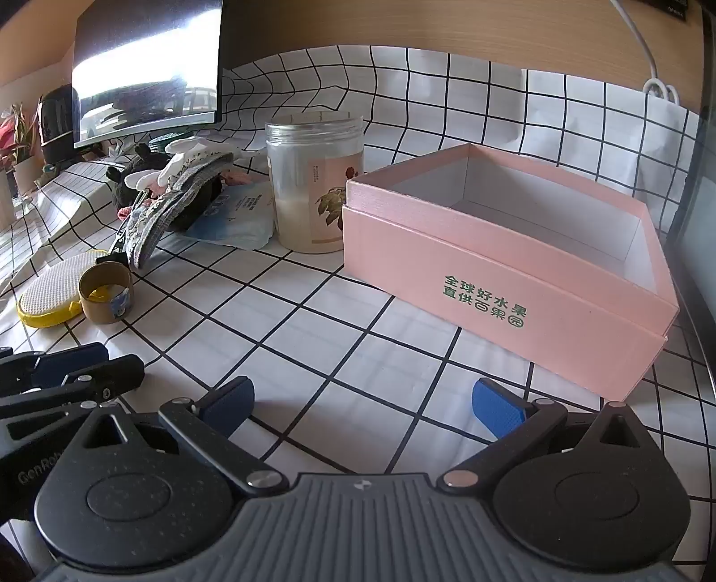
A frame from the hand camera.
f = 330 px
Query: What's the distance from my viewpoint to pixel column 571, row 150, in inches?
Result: around 10.6 inches
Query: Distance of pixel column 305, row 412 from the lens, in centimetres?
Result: around 13.4 centimetres
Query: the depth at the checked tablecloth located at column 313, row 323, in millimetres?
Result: around 178 millimetres
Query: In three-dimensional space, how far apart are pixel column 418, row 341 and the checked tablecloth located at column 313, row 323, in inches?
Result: around 2.2 inches
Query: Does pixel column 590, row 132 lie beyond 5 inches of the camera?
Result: yes
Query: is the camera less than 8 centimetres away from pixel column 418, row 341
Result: no
